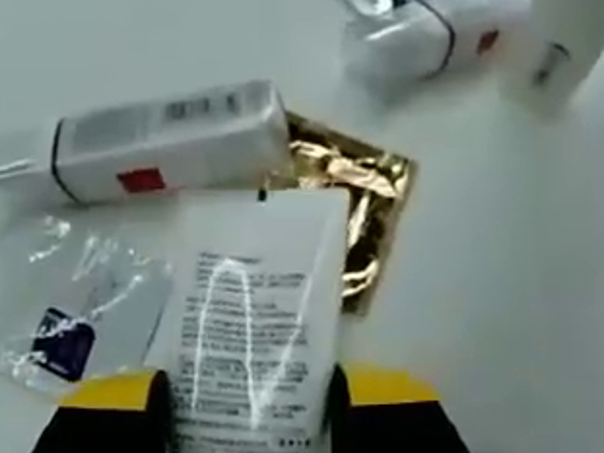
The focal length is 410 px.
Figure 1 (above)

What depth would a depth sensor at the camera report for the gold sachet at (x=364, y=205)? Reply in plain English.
The z-distance from the camera to the gold sachet at (x=364, y=205) is 0.152 m.
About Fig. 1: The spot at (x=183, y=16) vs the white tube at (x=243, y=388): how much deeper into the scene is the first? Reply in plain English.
The depth of the spot at (x=183, y=16) exceeds that of the white tube at (x=243, y=388) by 0.084 m.
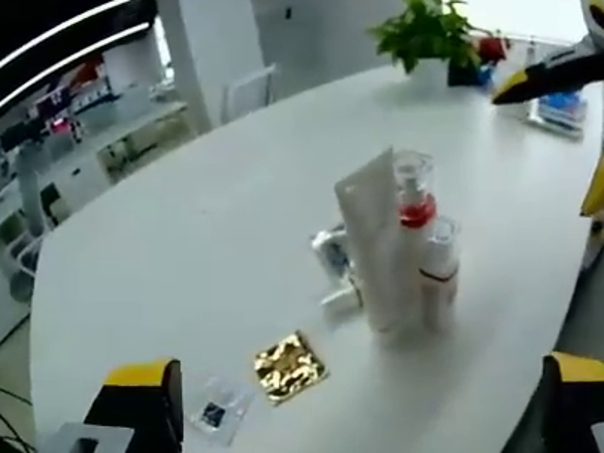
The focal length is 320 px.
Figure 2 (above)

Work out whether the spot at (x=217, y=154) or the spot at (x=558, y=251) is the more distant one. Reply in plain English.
Of the spot at (x=217, y=154) and the spot at (x=558, y=251), the more distant from the viewpoint is the spot at (x=217, y=154).
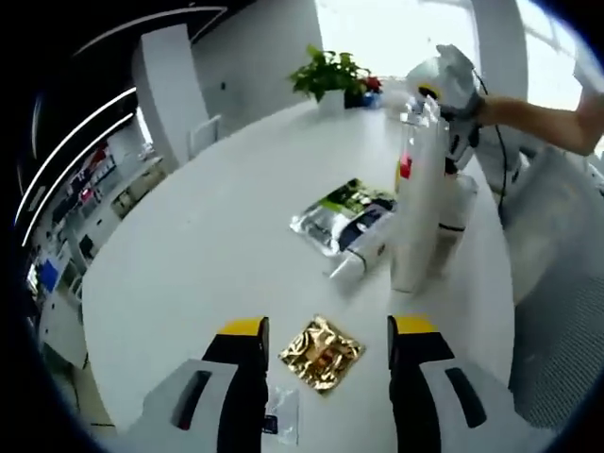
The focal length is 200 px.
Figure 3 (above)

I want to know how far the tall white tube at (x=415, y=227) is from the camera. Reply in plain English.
The tall white tube at (x=415, y=227) is at a depth of 0.118 m.
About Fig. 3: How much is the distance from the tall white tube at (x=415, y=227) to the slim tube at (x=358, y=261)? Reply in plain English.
The vector from the tall white tube at (x=415, y=227) to the slim tube at (x=358, y=261) has a length of 0.100 m.
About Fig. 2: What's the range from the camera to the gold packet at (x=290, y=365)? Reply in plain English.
The estimated depth of the gold packet at (x=290, y=365) from the camera is 0.297 m.
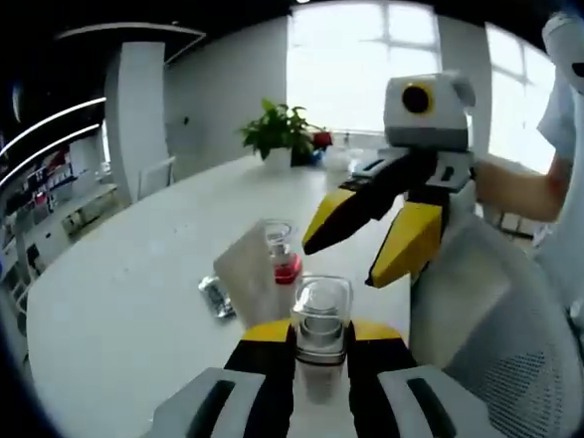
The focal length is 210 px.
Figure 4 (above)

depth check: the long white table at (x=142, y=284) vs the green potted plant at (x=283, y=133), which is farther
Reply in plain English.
Between the long white table at (x=142, y=284) and the green potted plant at (x=283, y=133), the object deeper in the scene is the green potted plant.
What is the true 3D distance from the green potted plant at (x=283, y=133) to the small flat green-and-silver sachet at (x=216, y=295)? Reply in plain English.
The direct distance between the green potted plant at (x=283, y=133) and the small flat green-and-silver sachet at (x=216, y=295) works out to 0.770 m.
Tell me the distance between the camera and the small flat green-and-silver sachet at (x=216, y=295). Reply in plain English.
From the lens, the small flat green-and-silver sachet at (x=216, y=295) is about 0.331 m away.
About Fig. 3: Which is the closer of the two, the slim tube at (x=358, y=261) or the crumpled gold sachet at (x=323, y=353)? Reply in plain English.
Of the slim tube at (x=358, y=261) and the crumpled gold sachet at (x=323, y=353), the one in front from the camera's view is the crumpled gold sachet.
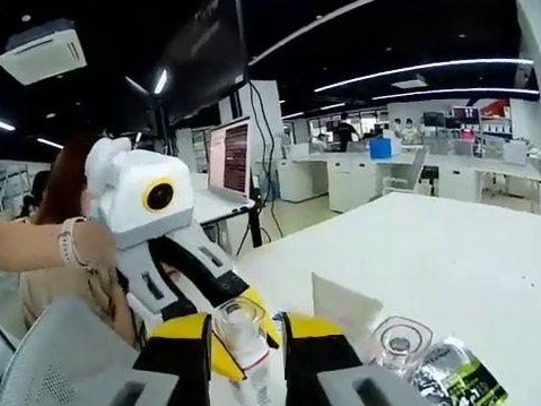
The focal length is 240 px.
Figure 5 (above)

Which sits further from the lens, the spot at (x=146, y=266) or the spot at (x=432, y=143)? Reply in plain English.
As for the spot at (x=432, y=143) and the spot at (x=146, y=266), the farther away is the spot at (x=432, y=143).
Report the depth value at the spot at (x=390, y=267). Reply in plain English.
The spot at (x=390, y=267) has a depth from the camera of 0.472 m.
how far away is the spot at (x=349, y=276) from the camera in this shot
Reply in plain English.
The spot at (x=349, y=276) appears at a camera distance of 0.474 m.
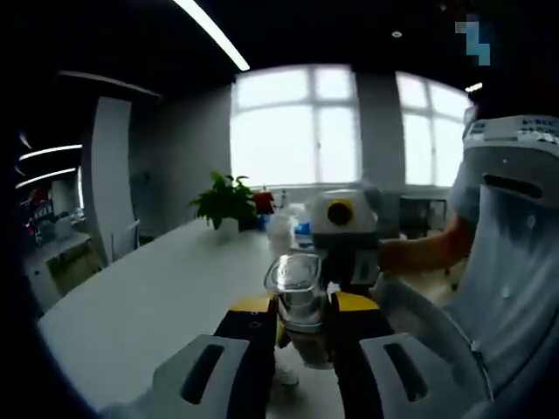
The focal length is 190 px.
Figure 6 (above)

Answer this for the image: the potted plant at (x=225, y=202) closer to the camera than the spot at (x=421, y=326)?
No
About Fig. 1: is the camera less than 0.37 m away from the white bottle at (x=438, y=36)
Yes
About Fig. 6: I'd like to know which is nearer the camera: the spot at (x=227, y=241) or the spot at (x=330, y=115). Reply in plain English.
Of the spot at (x=330, y=115) and the spot at (x=227, y=241), the one nearer the lens is the spot at (x=227, y=241).
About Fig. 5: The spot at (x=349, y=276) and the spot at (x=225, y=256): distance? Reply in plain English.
In the real scene, the spot at (x=349, y=276) and the spot at (x=225, y=256) are separated by 0.366 m, point to point.
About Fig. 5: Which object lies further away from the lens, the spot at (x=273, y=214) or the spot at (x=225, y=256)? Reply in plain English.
As for the spot at (x=273, y=214) and the spot at (x=225, y=256), the farther away is the spot at (x=273, y=214).
